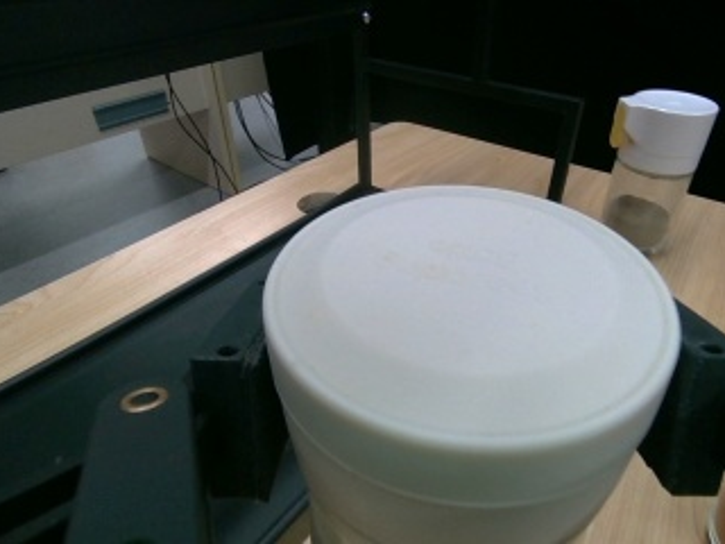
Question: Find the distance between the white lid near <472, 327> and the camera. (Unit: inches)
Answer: 2.6 inches.

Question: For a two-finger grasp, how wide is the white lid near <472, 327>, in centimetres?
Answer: 5.5 centimetres.

